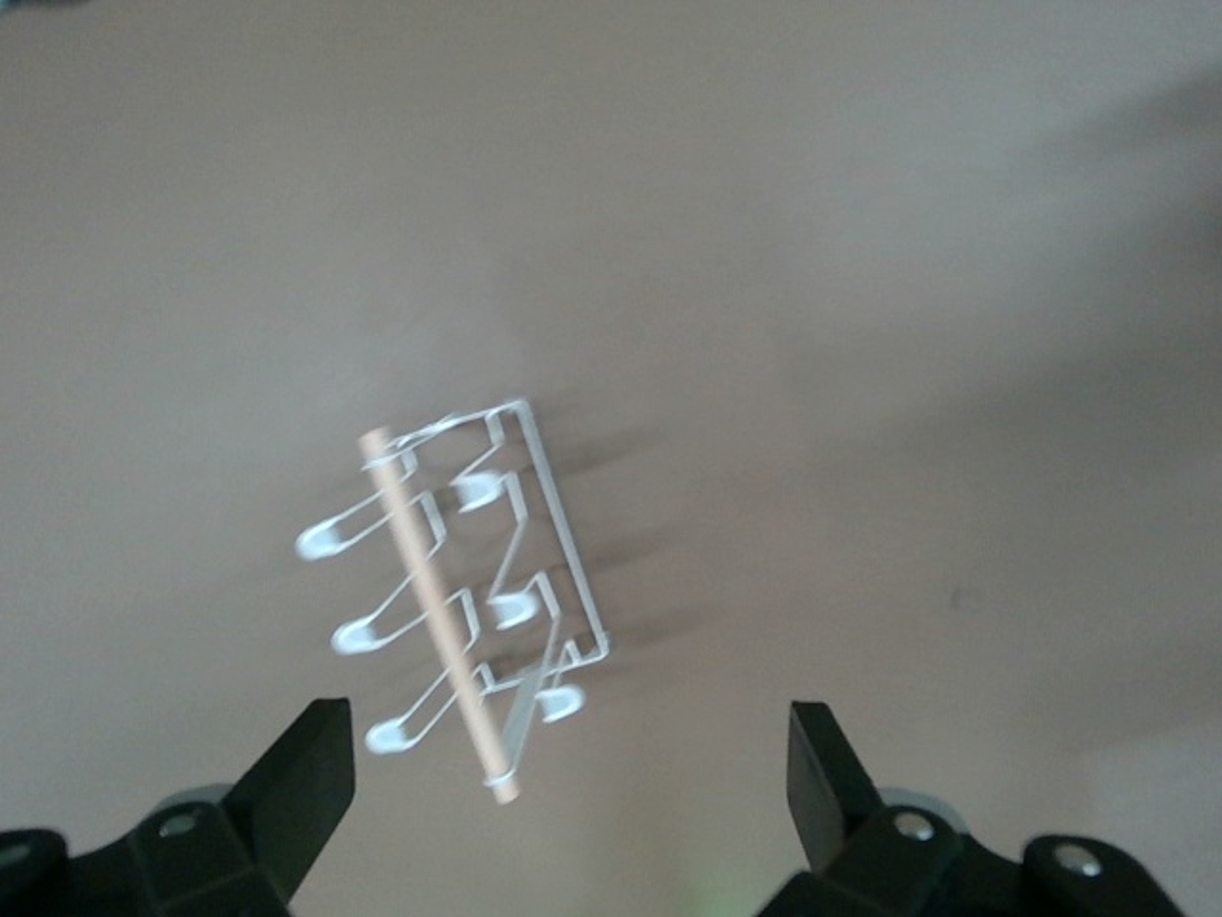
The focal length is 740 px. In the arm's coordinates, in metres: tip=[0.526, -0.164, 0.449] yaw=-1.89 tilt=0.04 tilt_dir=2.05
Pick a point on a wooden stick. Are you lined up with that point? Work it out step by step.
Wooden stick: at (405, 524)
Spot straight below the gripper: (621, 476)
Gap right in the image: about -0.124 m
Gap up in the image: about -0.003 m
Image right, in the arm's axes = (cos(yaw), sin(yaw)) = (cos(-1.89), sin(-1.89)) = (-0.314, -0.949)
Image up, in the arm's axes = (-sin(yaw), cos(yaw)) = (0.949, -0.314)
Move = gap right * image right + gap up * image up = -0.124 * (-0.314, -0.949) + (-0.003) * (0.949, -0.314) = (0.036, 0.119) m
Target = tip + move = (0.526, -0.164) + (0.036, 0.119) = (0.562, -0.045) m
Distance to move = sqrt(0.036^2 + 0.119^2) = 0.124 m
Lined up (within 0.02 m)? 0.124 >= 0.02, so no
